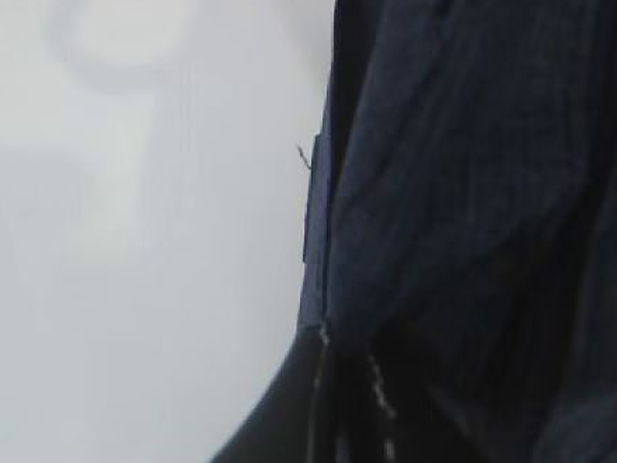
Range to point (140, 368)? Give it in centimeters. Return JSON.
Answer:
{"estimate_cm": 32.3}
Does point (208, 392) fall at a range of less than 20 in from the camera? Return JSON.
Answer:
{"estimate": true}
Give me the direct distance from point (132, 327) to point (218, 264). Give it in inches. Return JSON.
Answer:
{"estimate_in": 1.9}
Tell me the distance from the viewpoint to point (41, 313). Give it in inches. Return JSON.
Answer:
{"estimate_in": 13.5}
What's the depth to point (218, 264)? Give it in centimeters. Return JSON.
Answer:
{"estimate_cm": 34.0}
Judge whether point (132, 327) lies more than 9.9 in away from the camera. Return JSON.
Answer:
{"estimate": true}
